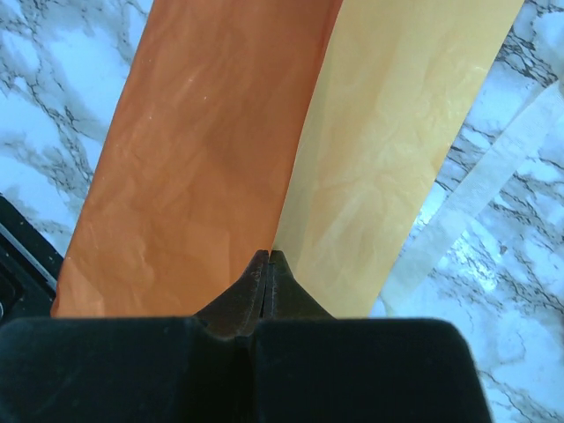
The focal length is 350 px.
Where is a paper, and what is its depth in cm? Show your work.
Location: (406, 65)
Opposite edges: (312, 100), (440, 164)
Size in the image = sqrt((440 - 312)^2 + (164 - 100)^2) = 143 px
True size: about 10.8 cm
Depth = focal length * true size / size in the image = 350 * 10.8 / 143 = 26.4 cm
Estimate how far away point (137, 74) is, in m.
0.268
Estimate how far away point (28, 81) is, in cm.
29.7
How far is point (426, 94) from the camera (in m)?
0.250
